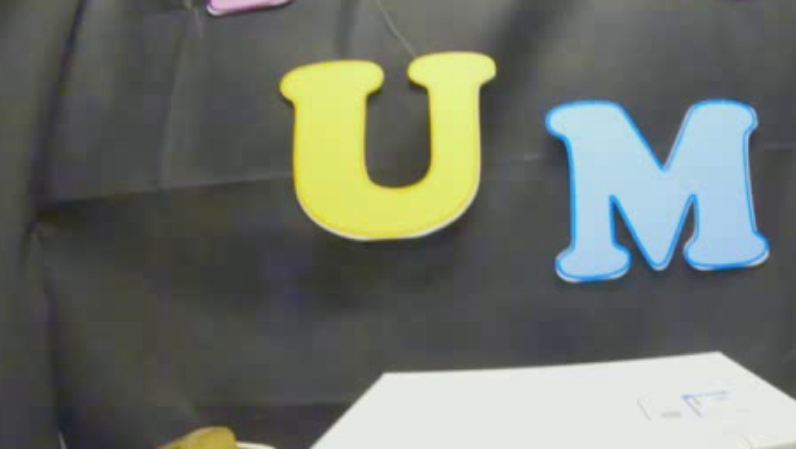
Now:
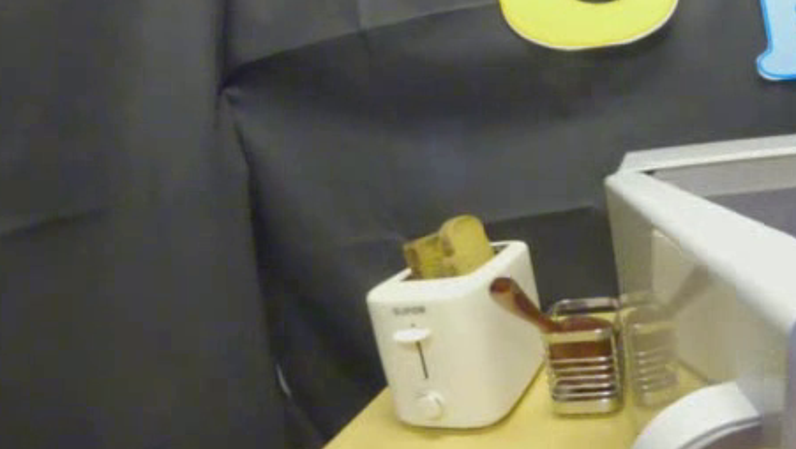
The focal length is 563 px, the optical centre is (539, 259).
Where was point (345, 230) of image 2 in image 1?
[133, 391]
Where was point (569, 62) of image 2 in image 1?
[358, 248]
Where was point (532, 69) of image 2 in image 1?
[322, 249]
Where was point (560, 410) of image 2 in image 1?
out of view
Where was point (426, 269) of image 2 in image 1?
out of view
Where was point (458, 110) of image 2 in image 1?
[237, 287]
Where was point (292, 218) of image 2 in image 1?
[87, 368]
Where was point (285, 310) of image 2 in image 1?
out of view
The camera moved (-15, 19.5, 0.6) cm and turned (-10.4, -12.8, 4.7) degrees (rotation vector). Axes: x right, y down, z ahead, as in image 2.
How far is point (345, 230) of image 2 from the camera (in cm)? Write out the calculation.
In image 1: (133, 391)
Lens distortion: too large to triangulate
Depth ≈ 89.9 cm
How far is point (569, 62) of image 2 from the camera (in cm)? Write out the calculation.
In image 1: (358, 248)
Lens distortion: too large to triangulate
Depth ≈ 83.5 cm
